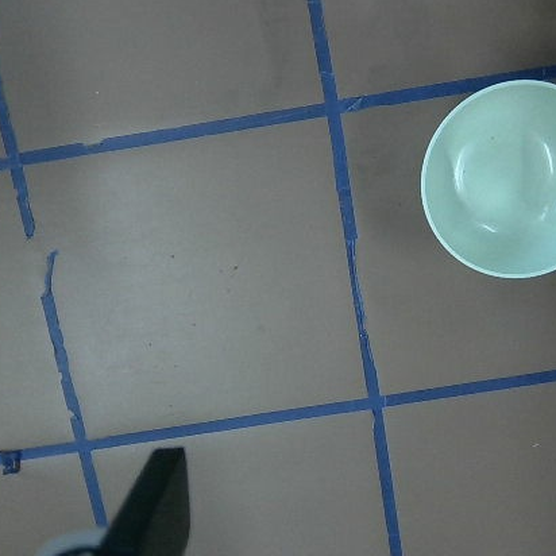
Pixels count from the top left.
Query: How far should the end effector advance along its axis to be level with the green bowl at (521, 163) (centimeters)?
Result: Approximately 32.7cm.
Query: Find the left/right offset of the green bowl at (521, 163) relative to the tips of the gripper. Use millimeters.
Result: Right: 134mm.
